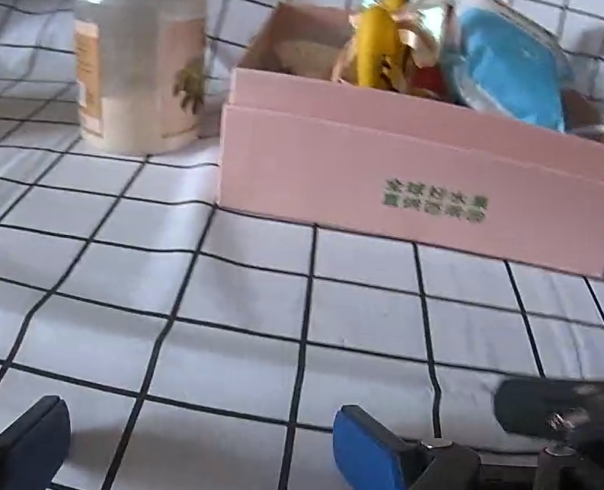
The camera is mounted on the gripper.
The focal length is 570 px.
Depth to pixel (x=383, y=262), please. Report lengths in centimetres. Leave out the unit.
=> 23.7
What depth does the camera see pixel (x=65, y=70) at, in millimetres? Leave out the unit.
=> 402
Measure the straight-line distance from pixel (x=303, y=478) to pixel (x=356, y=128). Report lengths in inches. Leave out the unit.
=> 5.5
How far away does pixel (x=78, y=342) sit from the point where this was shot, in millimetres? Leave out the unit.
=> 174
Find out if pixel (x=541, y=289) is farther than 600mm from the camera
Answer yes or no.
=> No
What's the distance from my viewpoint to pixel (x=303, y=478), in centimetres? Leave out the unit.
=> 14.6
